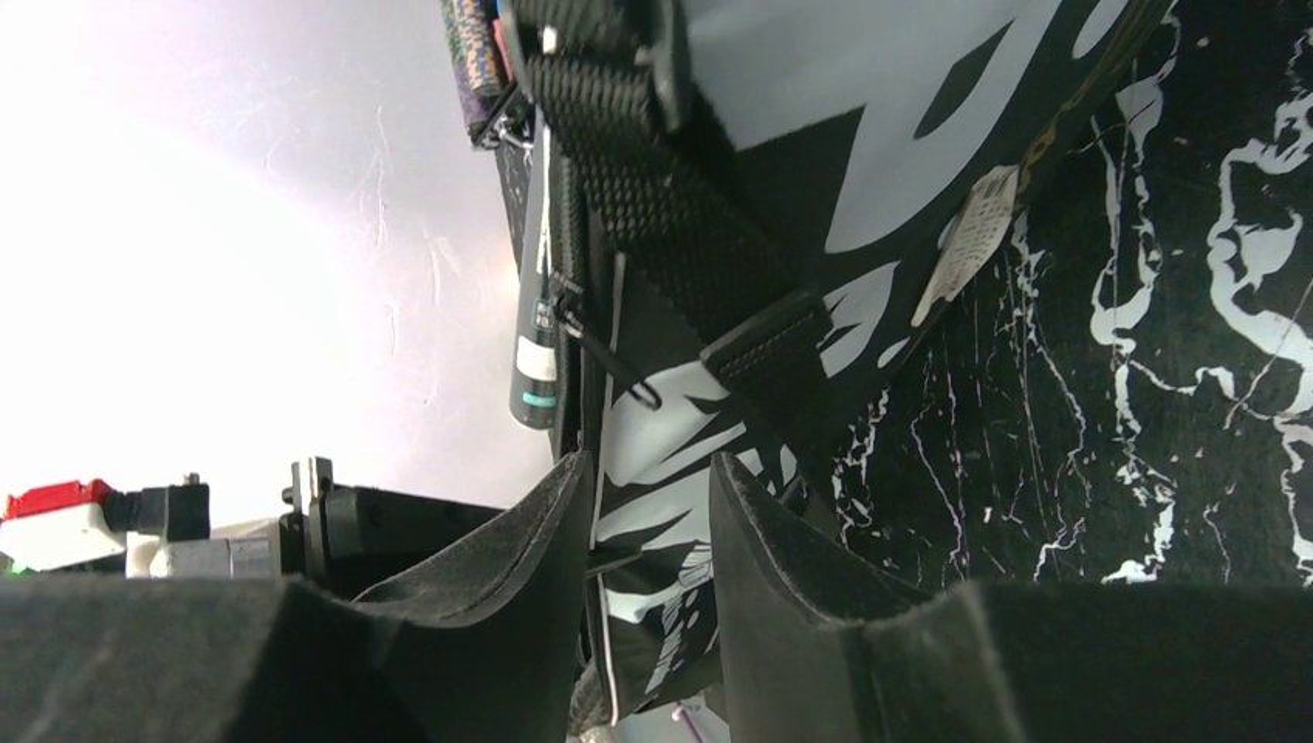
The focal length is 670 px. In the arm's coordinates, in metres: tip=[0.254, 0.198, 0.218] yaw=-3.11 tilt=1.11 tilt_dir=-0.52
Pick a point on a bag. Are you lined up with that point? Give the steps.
Bag: at (745, 308)
Where the gripper would land if lowered vertically: (1135, 332)
Error right in the image ≈ 0.018 m (as if seen from straight overhead; perspective puts the point's pixel left of the landing spot)
Error up in the image ≈ 0.039 m
Image right, in the arm's axes = (cos(yaw), sin(yaw)) = (cos(-3.11), sin(-3.11)) = (-1.000, -0.032)
Image up, in the arm's axes = (-sin(yaw), cos(yaw)) = (0.032, -1.000)
Move = error right · image right + error up · image up = 0.018 · (-1.000, -0.032) + 0.039 · (0.032, -1.000) = (-0.017, -0.040) m
Target = tip + move = (0.254, 0.198) + (-0.017, -0.040) = (0.237, 0.158) m
Distance to move = √((-0.017)² + (-0.040)²) = 0.043 m
Lined up (within 0.02 m)? 0.043 ≥ 0.02, so no
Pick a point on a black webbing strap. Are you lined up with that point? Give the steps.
Black webbing strap: at (722, 271)
Where the gripper would land if lowered vertically: (1135, 332)
Error right in the image ≈ 0.023 m (as if seen from straight overhead; perspective puts the point's pixel left of the landing spot)
Error up in the image ≈ 0.048 m
Image right, in the arm's axes = (cos(yaw), sin(yaw)) = (cos(-3.11), sin(-3.11)) = (-1.000, -0.032)
Image up, in the arm's axes = (-sin(yaw), cos(yaw)) = (0.032, -1.000)
Move = error right · image right + error up · image up = 0.023 · (-1.000, -0.032) + 0.048 · (0.032, -1.000) = (-0.021, -0.049) m
Target = tip + move = (0.254, 0.198) + (-0.021, -0.049) = (0.233, 0.149) m
Distance to move = √((-0.021)² + (-0.049)²) = 0.053 m
Lined up (within 0.02 m)? 0.053 ≥ 0.02, so no
